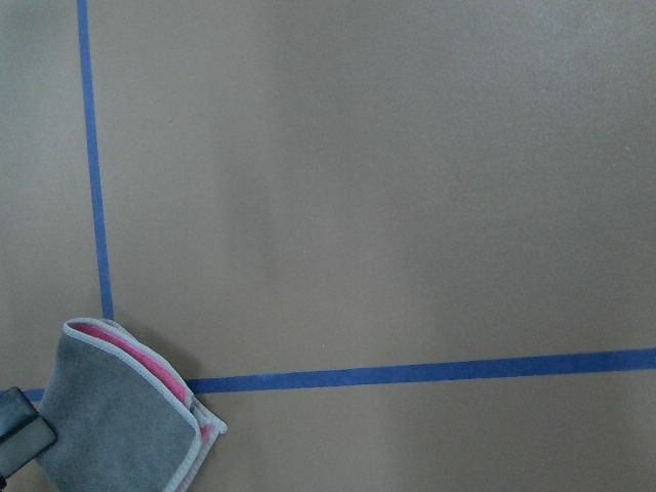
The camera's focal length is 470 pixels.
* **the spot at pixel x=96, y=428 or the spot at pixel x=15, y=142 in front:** the spot at pixel x=96, y=428
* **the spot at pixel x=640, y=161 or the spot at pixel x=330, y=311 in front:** the spot at pixel x=640, y=161
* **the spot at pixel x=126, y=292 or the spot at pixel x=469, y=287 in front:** the spot at pixel x=469, y=287
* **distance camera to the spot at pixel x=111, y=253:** 355 mm
